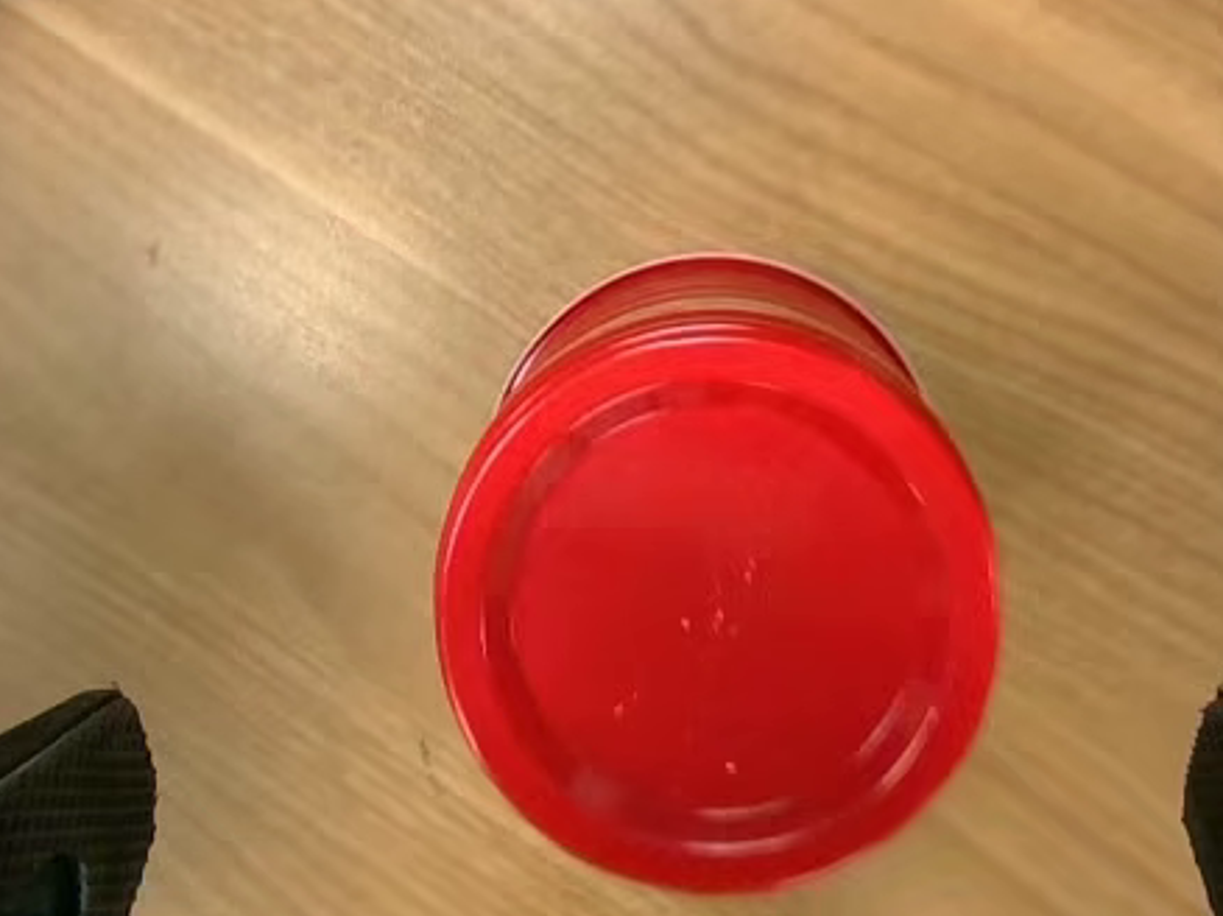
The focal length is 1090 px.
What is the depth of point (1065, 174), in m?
0.224
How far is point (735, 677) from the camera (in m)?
0.116
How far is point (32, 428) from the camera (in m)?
0.233
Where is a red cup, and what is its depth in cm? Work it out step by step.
Pixel: (721, 579)
Edges: (457, 705), (956, 455)
Apparent size = √((956 - 457)² + (705 - 455)²) = 558 px
True size ≈ 6.0 cm
Distance from the camera = focal length · true size / apparent size = 1090 · 6.0 / 558 = 11.7 cm
